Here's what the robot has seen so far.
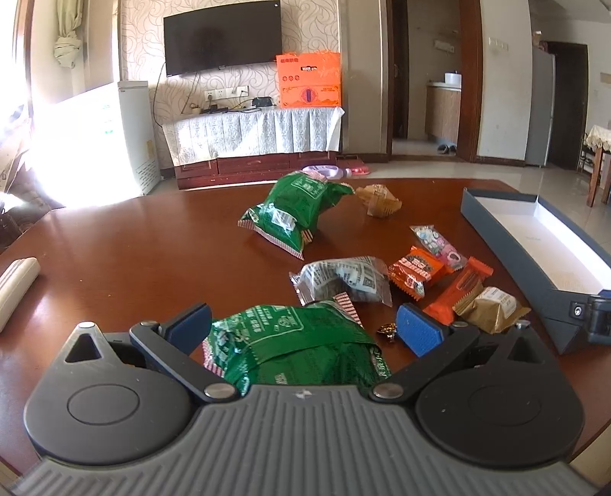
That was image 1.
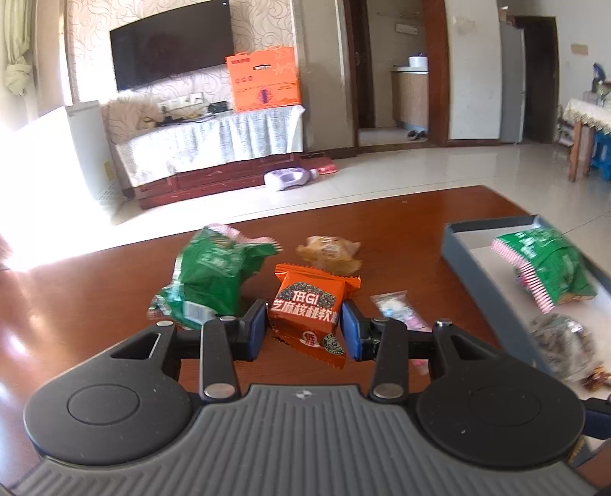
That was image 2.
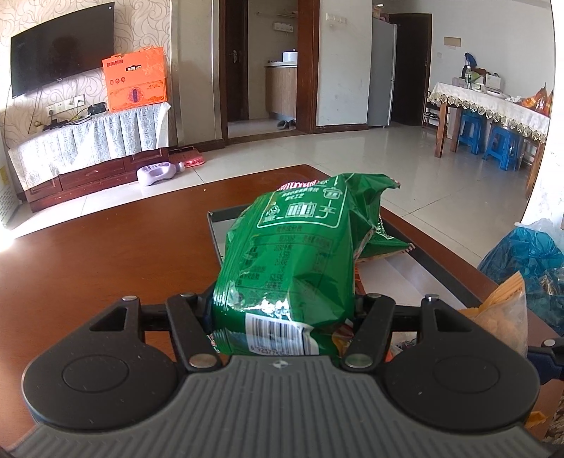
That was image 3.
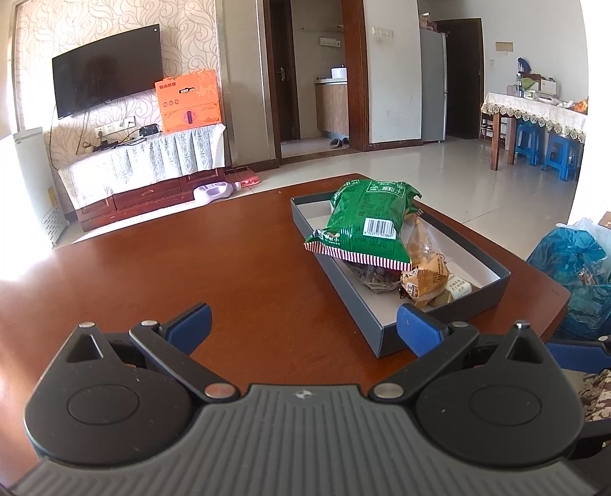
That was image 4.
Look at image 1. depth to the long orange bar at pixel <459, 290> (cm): 25.2
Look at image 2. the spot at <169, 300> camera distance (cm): 24.5
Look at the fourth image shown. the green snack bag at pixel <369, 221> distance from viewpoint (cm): 29.4
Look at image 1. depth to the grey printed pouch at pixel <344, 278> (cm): 25.3
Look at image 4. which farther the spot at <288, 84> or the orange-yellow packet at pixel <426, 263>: spot at <288, 84>
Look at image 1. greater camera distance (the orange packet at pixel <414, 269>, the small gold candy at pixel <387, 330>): orange packet
